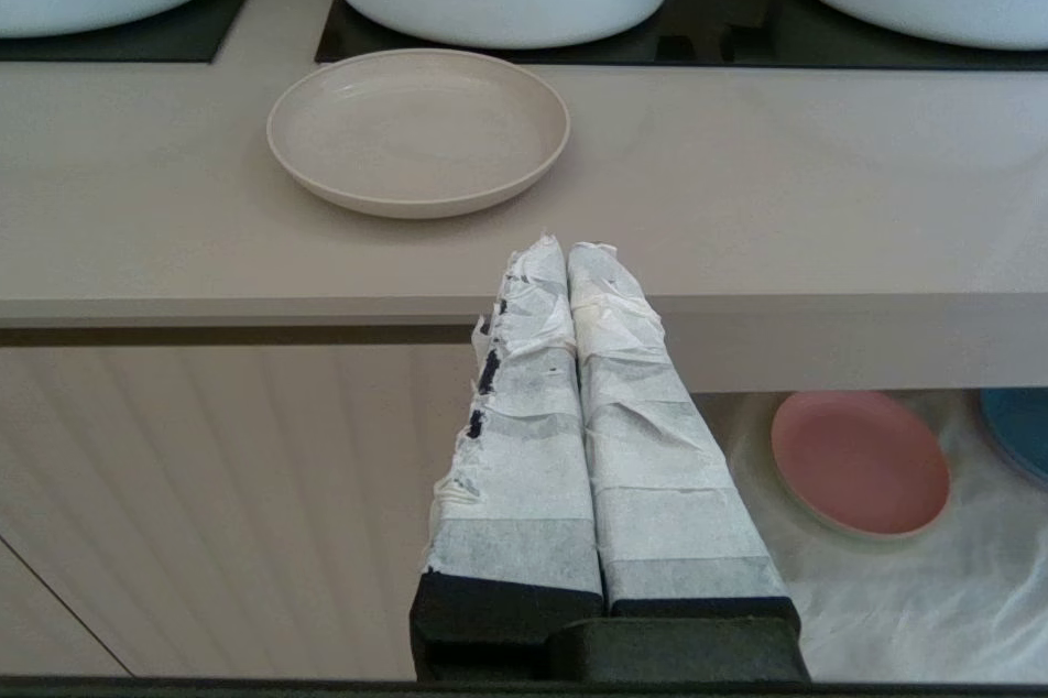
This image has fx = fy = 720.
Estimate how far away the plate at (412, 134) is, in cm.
46.7
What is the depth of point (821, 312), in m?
0.417
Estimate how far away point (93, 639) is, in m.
0.704
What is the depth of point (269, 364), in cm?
42.0
